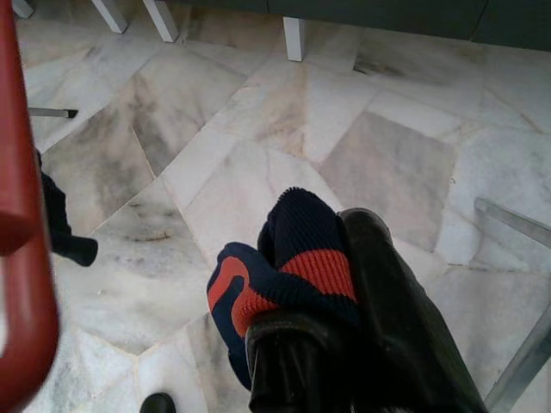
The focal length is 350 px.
| point 466,116 depth estimate (centimetres) | 80.7 |
| camera range to point 443,74 (centimetres) | 86.0 |
| point 344,305 distance from viewpoint (centimetres) | 5.9 |
| depth at point 336,258 (centimetres) | 6.4 |
| point 137,247 distance from viewpoint (centimetres) | 79.4 |
| point 211,64 range from camera (centimetres) | 98.3 |
